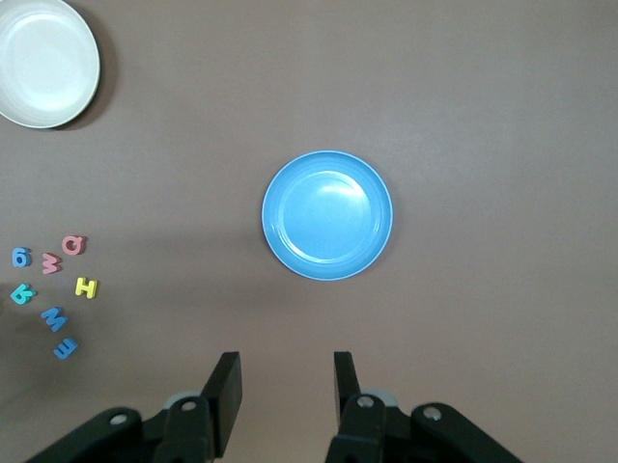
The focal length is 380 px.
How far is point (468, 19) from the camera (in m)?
0.544
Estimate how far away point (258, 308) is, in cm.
61.5
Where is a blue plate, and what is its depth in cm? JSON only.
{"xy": [327, 215], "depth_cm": 58.3}
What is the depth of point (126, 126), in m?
0.593
